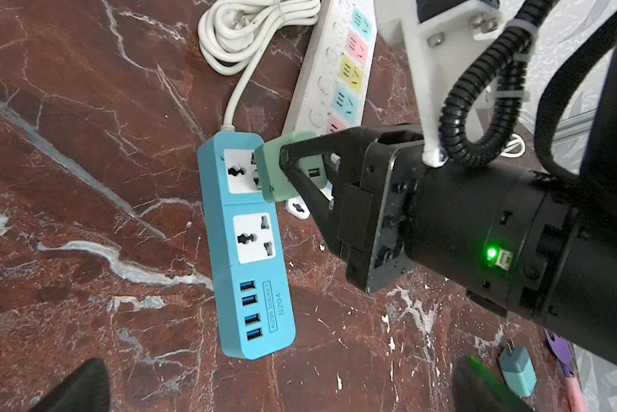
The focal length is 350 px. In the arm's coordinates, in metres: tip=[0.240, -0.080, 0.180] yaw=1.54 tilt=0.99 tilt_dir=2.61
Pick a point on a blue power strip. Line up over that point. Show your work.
Blue power strip: pixel (242, 225)
Going straight down, the gripper lands at: (115, 346)
Gap right in the picture ≈ 0.072 m
Gap up in the picture ≈ 0.076 m
Picture right, in the arm's axes = (cos(yaw), sin(yaw)) = (cos(1.54), sin(1.54)) = (0.031, 1.000)
Picture up, in the arm's axes = (-sin(yaw), cos(yaw)) = (-1.000, 0.031)
Move = gap right × picture right + gap up × picture up = 0.072 × (0.031, 1.000) + 0.076 × (-1.000, 0.031) = (-0.074, 0.074) m
Target = tip + move = (0.240, -0.080) + (-0.074, 0.074) = (0.166, -0.006) m
Distance to move = √((-0.074)² + 0.074²) = 0.105 m
Lined up before moving (within 0.02 m)? 0.105 ≥ 0.02, so no
